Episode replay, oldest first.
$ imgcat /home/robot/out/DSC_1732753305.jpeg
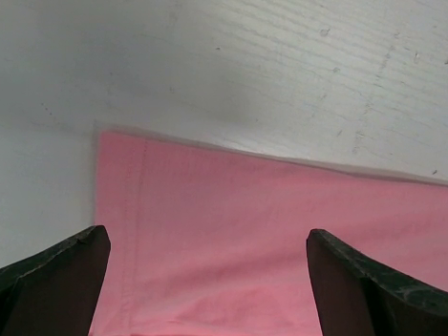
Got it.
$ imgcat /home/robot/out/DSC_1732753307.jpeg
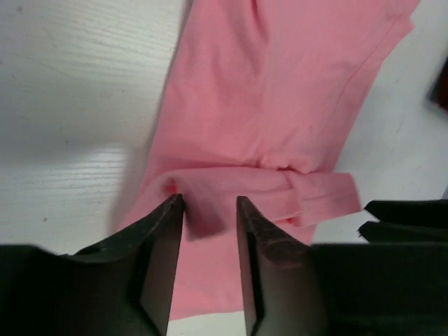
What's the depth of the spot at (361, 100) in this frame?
Roughly 11.3 inches.
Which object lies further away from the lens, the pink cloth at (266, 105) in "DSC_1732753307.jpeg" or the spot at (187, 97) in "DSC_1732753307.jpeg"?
The pink cloth at (266, 105) in "DSC_1732753307.jpeg".
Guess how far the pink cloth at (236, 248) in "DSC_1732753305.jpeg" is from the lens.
Roughly 8.9 inches.
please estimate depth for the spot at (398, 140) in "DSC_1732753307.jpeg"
Roughly 14.3 inches.
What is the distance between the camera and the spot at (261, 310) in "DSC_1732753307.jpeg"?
Roughly 2.6 inches.
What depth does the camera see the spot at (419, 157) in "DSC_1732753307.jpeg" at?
Roughly 16.5 inches.
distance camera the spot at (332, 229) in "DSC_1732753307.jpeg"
Roughly 14.4 inches.
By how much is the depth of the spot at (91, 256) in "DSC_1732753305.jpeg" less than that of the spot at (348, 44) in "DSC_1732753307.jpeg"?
4.6 inches.
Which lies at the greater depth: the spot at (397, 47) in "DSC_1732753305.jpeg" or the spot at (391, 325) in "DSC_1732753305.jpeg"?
The spot at (397, 47) in "DSC_1732753305.jpeg".
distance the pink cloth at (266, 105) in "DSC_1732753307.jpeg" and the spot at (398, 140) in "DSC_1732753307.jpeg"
Roughly 9.5 inches.
